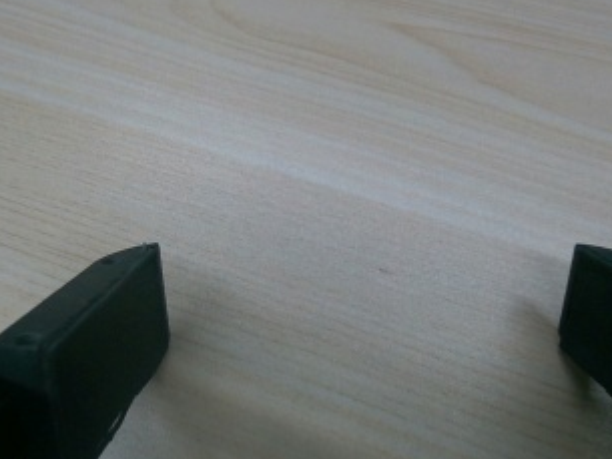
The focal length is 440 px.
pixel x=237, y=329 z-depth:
10.1 centimetres.
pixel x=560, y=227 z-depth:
10.9 centimetres.
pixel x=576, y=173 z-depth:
11.7 centimetres.
